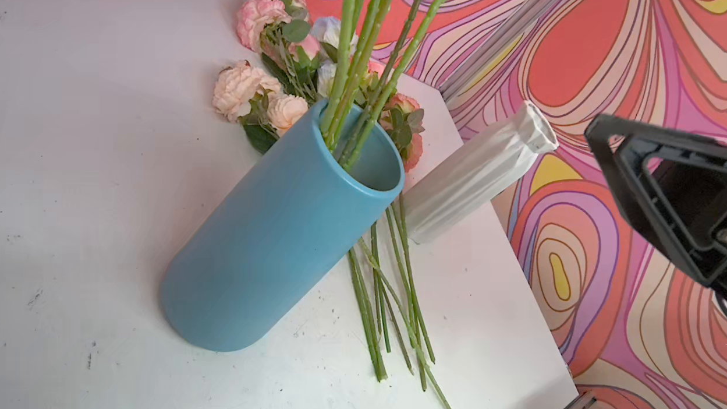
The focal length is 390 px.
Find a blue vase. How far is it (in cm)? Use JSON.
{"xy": [294, 215], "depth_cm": 22.7}
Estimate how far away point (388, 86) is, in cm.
23.9
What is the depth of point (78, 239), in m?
0.30
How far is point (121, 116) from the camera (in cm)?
37.3
